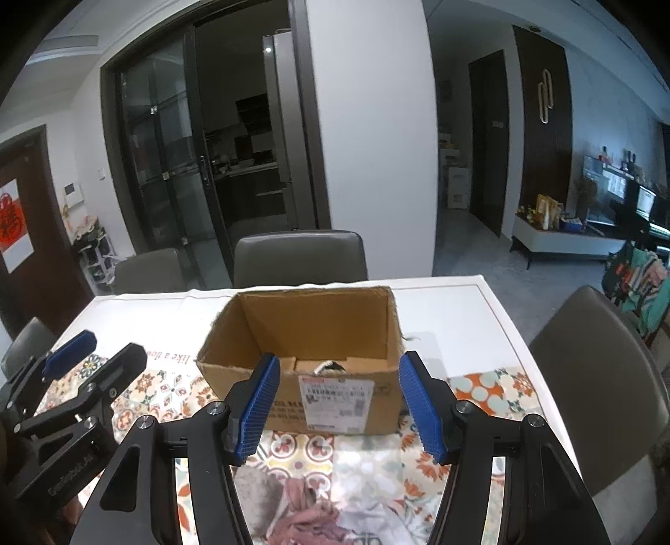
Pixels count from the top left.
From the viewpoint, point column 529, row 195 is farther than point column 387, row 92 by approximately 0.833 metres.
From the viewpoint, point column 323, row 130 is farther than point column 175, row 377 by approximately 0.686 metres.
From the viewpoint, point column 457, row 149 is farther than point column 465, row 254 by approximately 0.761 metres.
The vector from point column 457, row 149 to point column 303, row 361 has a length of 3.624 metres.
In camera coordinates, point column 303, row 361 has a depth of 0.431 metres.
